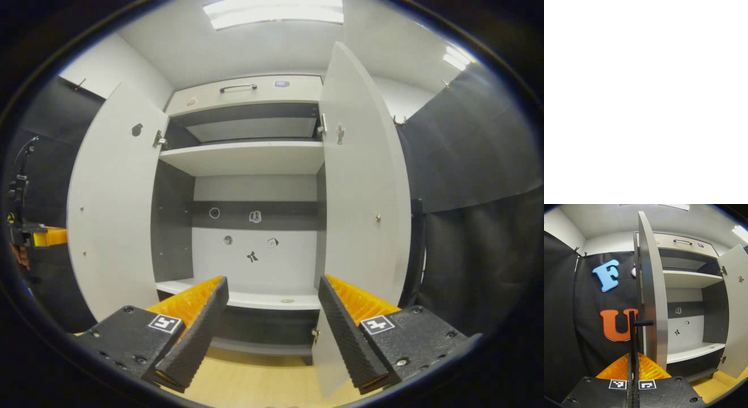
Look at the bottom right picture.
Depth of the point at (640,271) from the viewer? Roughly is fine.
about 0.36 metres
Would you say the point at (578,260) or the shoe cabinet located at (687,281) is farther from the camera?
the point at (578,260)
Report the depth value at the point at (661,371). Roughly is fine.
about 0.08 metres
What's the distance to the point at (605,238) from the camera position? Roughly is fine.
about 1.29 metres
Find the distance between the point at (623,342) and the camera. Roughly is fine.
about 0.77 metres
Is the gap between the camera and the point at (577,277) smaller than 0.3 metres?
no
